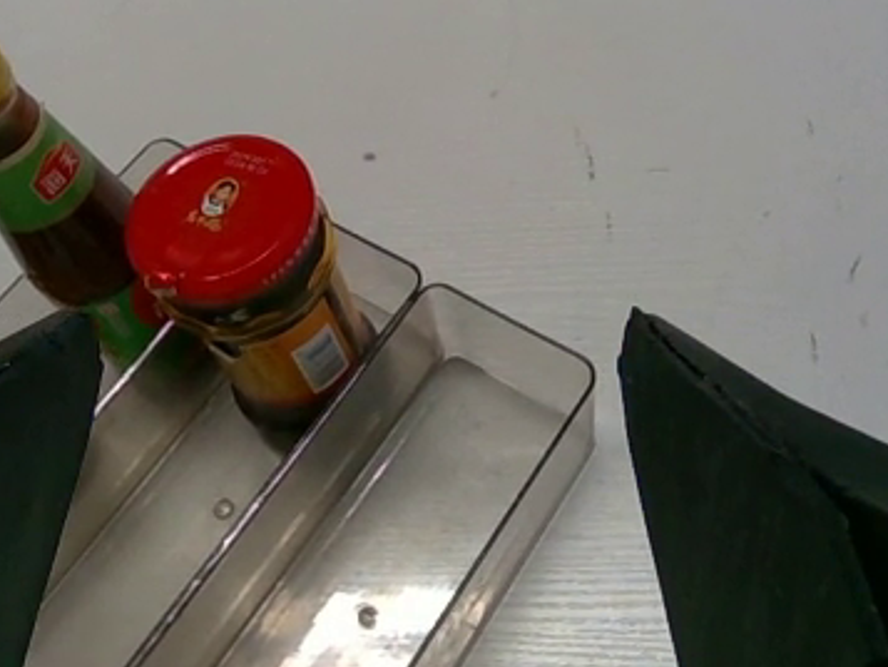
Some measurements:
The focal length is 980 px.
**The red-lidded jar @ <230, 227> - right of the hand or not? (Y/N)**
N

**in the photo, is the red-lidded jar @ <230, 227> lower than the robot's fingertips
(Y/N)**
N

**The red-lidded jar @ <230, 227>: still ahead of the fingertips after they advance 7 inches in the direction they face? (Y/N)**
N

